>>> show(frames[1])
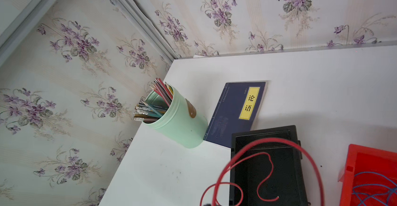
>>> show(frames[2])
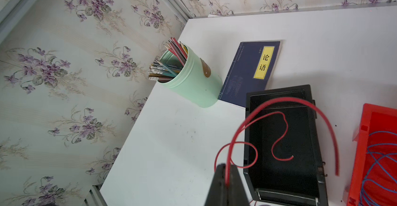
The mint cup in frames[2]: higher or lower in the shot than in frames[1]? higher
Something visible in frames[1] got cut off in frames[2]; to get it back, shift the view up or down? up
